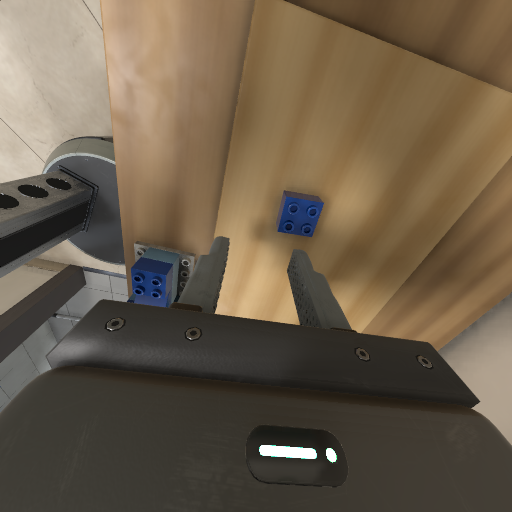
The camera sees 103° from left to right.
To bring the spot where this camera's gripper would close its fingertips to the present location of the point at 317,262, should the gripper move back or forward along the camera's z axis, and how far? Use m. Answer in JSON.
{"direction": "forward", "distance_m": 0.066}

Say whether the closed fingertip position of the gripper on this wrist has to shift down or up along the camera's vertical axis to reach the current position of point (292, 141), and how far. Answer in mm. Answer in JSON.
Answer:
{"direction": "up", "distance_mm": 88}

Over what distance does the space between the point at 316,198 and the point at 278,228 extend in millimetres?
41

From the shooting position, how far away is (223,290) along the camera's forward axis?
242mm

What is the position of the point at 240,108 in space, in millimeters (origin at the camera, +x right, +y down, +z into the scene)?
(-11, -107, 148)

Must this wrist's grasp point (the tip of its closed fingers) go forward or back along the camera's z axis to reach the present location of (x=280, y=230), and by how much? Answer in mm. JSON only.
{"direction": "forward", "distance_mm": 25}

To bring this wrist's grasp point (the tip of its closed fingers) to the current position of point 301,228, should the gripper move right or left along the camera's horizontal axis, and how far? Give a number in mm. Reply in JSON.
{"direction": "right", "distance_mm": 36}

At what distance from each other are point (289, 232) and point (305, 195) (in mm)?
34

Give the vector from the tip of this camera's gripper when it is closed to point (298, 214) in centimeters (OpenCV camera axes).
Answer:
(3.3, -3.4, 1.7)

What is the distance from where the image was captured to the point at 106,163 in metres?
0.722

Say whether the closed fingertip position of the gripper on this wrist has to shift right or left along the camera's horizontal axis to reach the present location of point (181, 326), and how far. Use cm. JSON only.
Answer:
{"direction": "left", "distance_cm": 2.4}

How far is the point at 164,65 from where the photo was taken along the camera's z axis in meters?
0.145

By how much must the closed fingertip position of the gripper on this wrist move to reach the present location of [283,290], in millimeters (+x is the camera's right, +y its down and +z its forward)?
(30, 42, 88)

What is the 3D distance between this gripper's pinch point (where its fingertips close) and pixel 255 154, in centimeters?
8.1

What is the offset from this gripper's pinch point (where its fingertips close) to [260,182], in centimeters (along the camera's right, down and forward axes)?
(0.1, -6.2, 2.2)

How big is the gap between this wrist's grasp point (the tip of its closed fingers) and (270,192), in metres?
0.062

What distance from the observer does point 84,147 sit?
717 mm

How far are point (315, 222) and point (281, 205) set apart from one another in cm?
3.3

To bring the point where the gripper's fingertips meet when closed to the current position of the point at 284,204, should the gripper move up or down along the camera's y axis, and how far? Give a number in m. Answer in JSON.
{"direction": "up", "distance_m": 0.041}

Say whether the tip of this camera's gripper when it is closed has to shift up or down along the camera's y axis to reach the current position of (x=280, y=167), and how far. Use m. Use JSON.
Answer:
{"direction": "up", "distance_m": 0.072}
